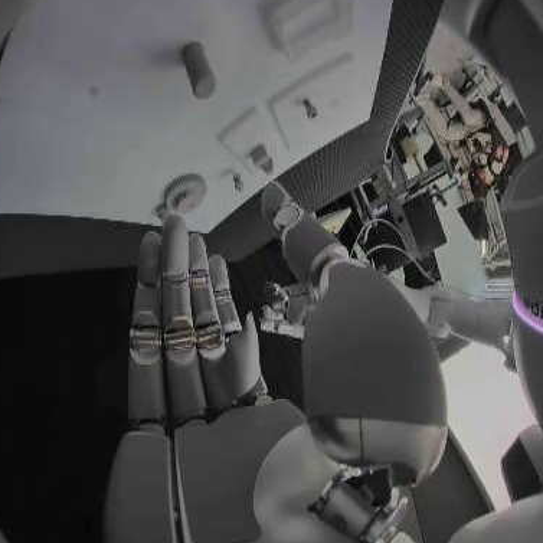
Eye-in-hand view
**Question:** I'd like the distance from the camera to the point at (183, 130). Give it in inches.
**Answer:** 6.7 in

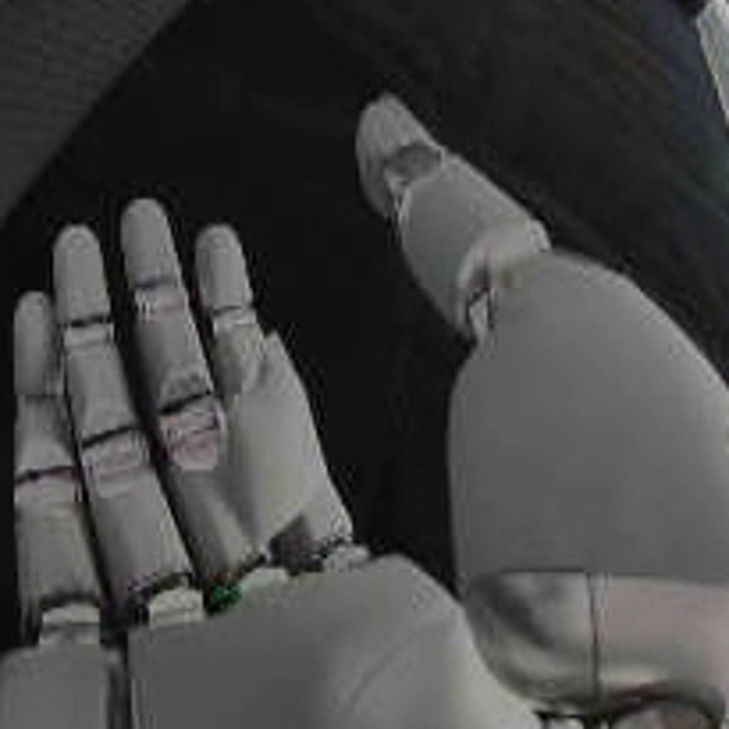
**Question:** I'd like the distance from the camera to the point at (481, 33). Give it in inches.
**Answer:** 34.0 in

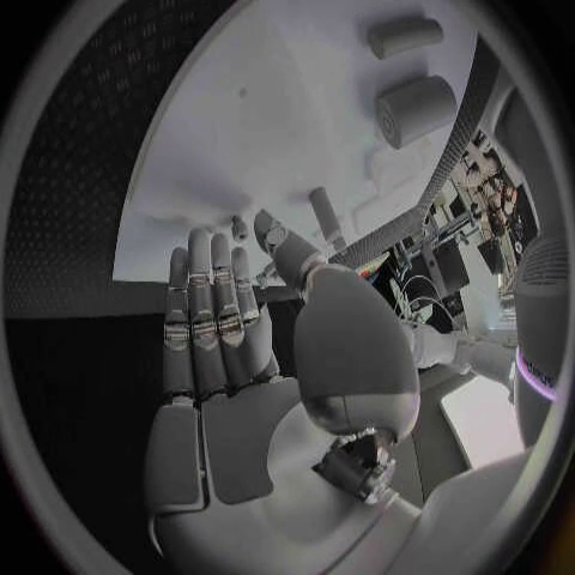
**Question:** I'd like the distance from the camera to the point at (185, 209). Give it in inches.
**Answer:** 3.9 in

